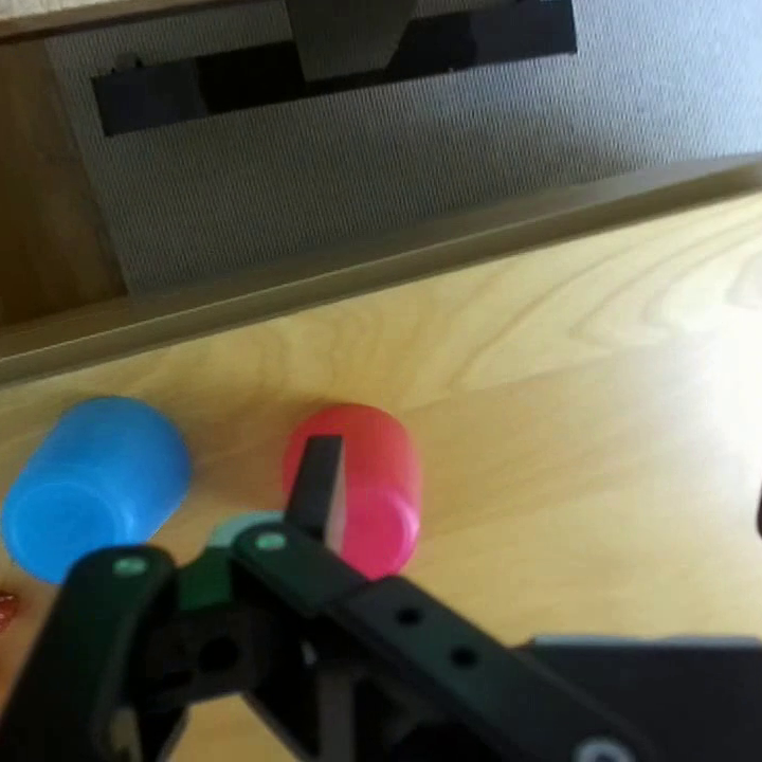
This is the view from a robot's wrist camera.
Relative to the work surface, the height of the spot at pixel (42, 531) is 3.5 inches.
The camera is 15.9 inches above the work surface.
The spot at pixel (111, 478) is 3.1 inches above the work surface.
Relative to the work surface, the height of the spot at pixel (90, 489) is 3.4 inches.
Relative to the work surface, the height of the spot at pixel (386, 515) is 3.3 inches.
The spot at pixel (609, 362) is 0.0 inches above the work surface.
